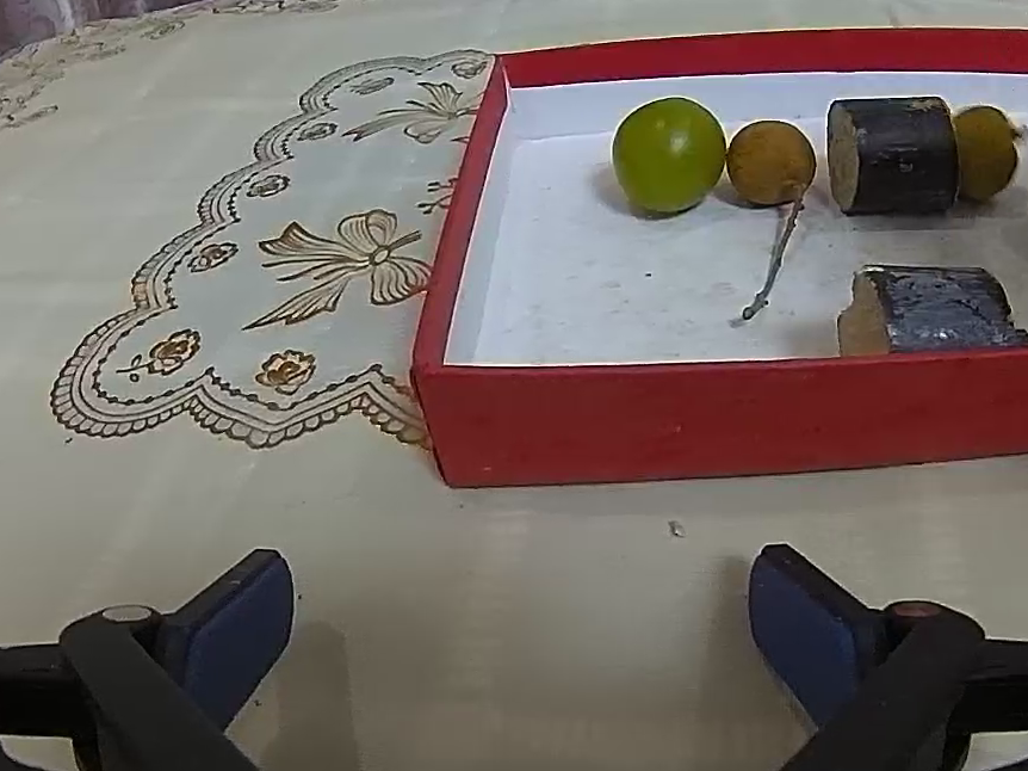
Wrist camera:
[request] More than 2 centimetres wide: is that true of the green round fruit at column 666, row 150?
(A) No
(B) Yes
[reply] (B) Yes
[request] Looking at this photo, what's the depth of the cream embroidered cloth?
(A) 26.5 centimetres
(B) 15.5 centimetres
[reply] (A) 26.5 centimetres
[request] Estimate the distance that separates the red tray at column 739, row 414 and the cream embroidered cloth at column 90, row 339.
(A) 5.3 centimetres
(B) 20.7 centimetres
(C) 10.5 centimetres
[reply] (B) 20.7 centimetres
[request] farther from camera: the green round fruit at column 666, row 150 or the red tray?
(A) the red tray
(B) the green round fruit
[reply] (B) the green round fruit
